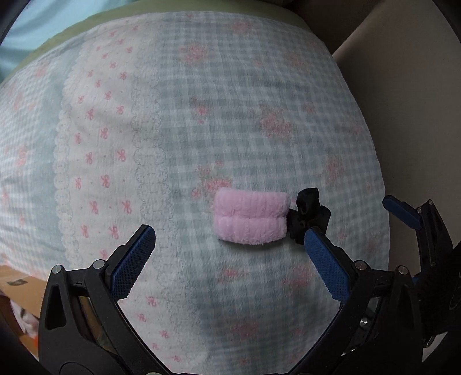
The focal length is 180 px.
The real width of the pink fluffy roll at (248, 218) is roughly 5.0 centimetres.
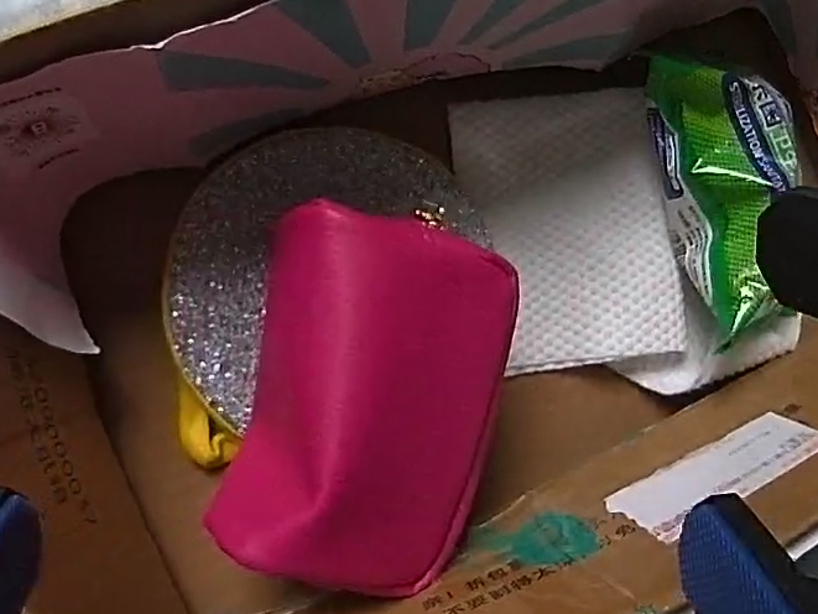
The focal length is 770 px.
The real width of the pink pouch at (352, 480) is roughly 6.5 centimetres.
